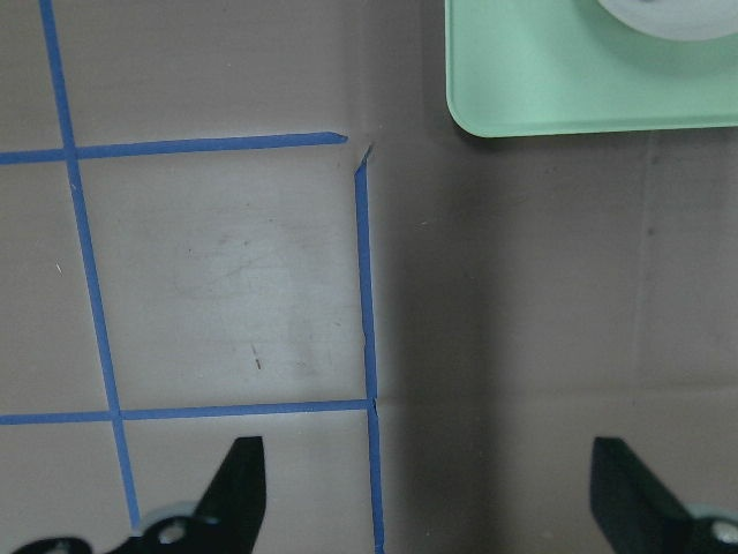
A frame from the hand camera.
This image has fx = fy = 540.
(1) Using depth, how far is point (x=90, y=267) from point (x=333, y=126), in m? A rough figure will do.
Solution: About 0.24 meters
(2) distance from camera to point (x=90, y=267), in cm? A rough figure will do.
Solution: About 47 centimeters
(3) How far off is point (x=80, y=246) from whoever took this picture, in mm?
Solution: About 465 millimeters
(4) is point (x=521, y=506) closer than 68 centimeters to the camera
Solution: Yes
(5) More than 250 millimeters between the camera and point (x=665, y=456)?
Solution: Yes
